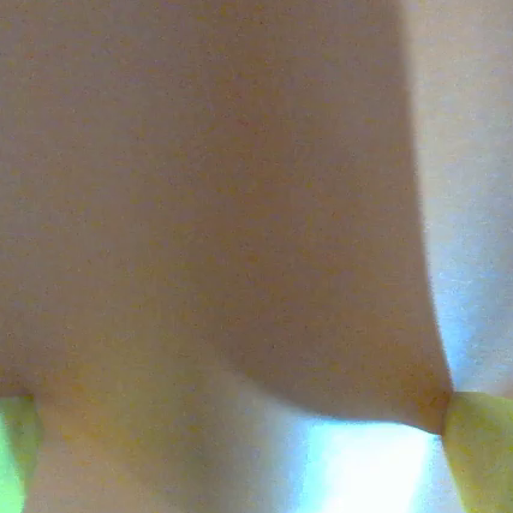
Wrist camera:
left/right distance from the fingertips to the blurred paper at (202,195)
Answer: left by 0.6 cm
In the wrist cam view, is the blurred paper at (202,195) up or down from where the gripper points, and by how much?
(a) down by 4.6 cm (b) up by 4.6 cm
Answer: (b)
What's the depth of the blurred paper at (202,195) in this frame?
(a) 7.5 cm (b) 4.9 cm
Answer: (a)
